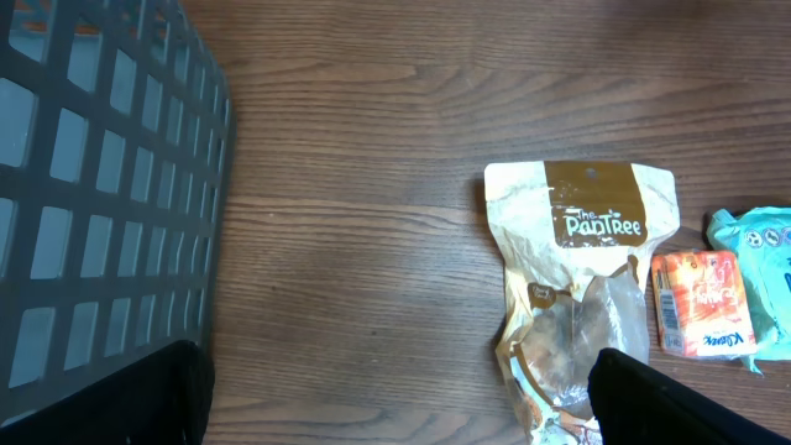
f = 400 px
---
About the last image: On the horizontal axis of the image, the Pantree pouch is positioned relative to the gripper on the right.
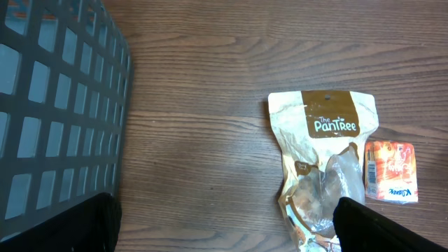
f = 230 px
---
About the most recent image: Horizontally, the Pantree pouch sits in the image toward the right.
